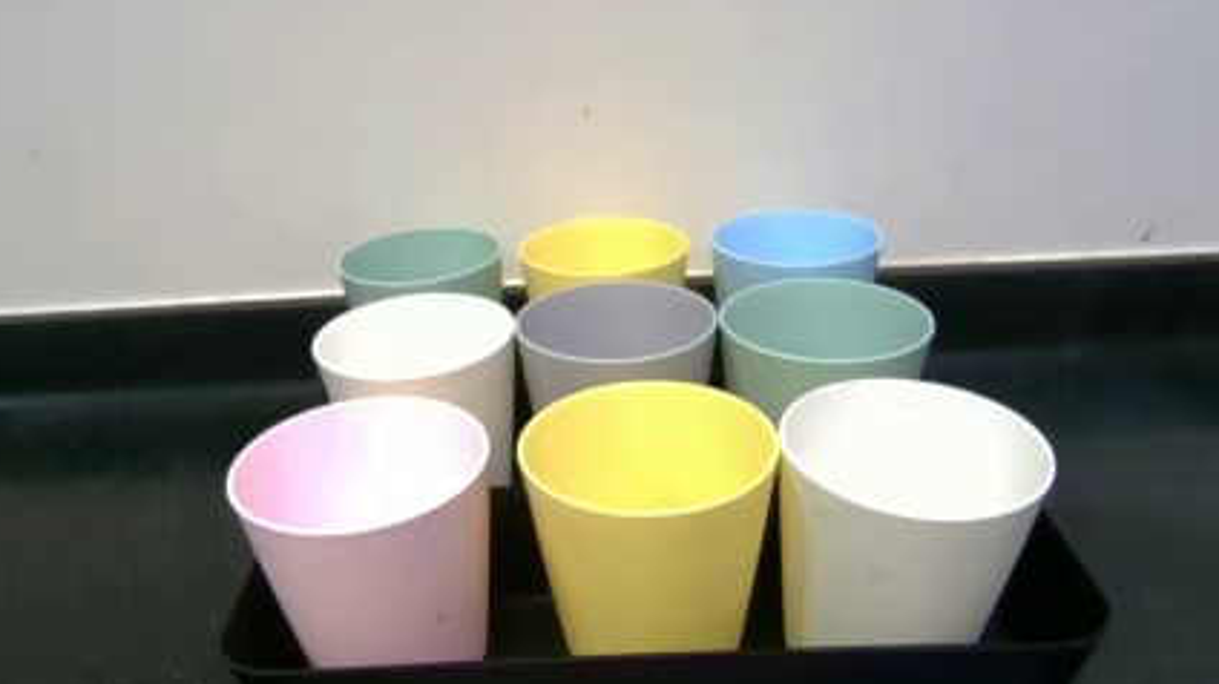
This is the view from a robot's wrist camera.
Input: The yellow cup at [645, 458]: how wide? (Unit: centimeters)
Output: 6.2 cm.
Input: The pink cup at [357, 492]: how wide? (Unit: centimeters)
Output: 6.7 cm.
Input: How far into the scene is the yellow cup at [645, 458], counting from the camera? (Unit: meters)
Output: 0.306 m.
